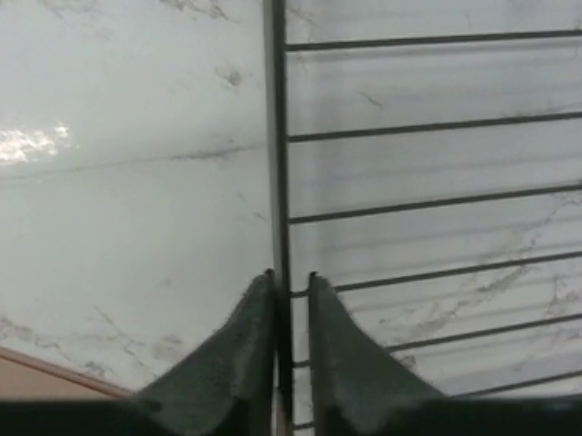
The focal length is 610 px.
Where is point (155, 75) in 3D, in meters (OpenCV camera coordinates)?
(-0.047, -0.050, 0.212)

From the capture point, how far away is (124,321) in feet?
0.797

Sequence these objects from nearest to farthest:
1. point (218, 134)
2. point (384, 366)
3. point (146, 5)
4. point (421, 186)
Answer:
point (384, 366) < point (146, 5) < point (218, 134) < point (421, 186)

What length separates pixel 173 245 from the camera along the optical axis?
0.774 feet

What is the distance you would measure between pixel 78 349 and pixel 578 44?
0.236 m

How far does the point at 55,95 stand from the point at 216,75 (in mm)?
55

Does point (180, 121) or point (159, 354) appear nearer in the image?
point (180, 121)

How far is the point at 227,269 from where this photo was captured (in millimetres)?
244

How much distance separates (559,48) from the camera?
0.794 feet

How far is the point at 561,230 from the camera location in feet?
0.900

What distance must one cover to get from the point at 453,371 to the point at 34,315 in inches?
7.41

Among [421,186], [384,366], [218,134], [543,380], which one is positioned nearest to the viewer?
[384,366]

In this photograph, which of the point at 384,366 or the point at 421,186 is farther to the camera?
the point at 421,186

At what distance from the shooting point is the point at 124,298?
0.239 metres

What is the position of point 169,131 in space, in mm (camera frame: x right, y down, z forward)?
(-44, -31, 220)

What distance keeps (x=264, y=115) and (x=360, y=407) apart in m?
0.164

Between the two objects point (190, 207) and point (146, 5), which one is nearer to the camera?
point (146, 5)

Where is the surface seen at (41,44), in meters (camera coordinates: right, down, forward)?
(-0.083, -0.058, 0.200)

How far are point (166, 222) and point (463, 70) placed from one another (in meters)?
0.129

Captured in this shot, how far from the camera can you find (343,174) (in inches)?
9.48

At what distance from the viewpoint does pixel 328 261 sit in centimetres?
25.3

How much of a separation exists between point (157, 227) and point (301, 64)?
0.082m

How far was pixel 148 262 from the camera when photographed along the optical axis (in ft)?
0.774
